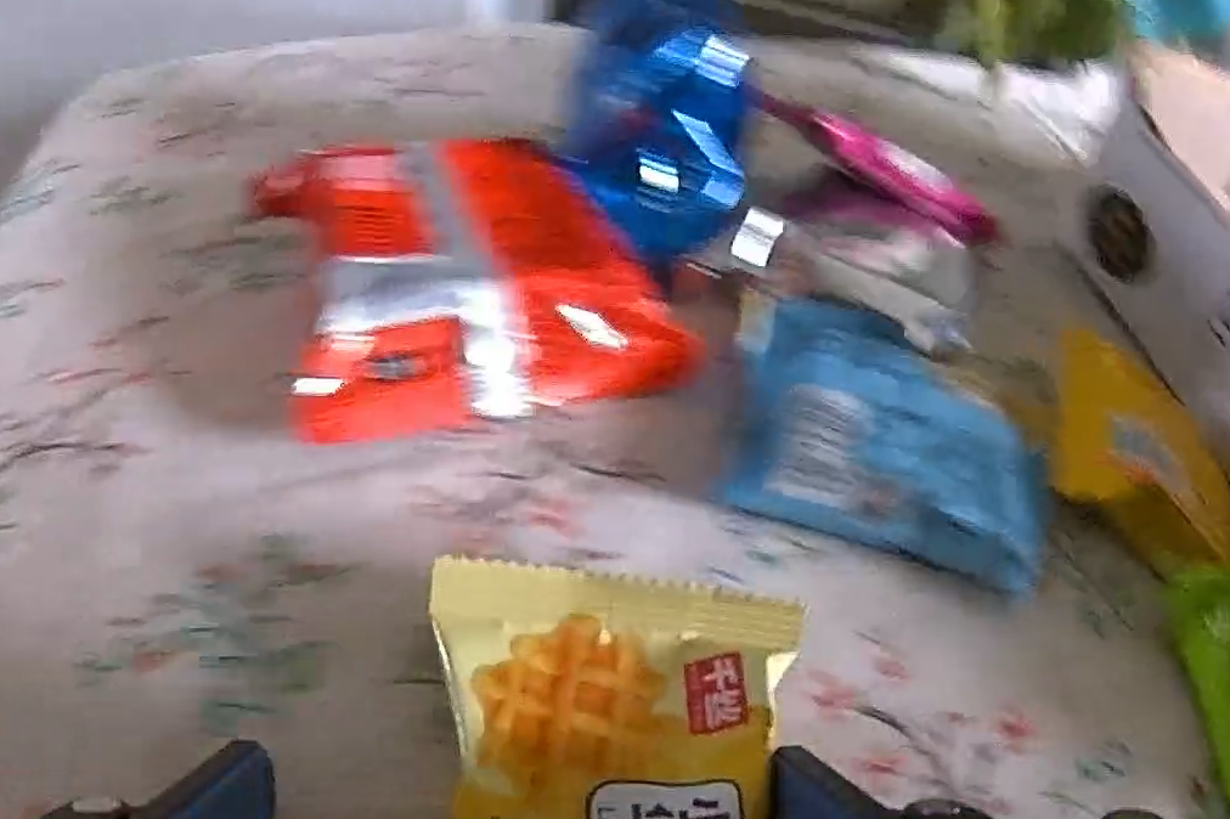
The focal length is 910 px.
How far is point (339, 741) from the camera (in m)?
0.163
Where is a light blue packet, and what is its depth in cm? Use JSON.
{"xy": [864, 442], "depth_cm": 19.4}
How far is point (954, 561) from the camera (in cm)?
18.8
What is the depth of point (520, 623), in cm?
13.4
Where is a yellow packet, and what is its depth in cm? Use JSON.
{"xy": [614, 705], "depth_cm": 12.9}
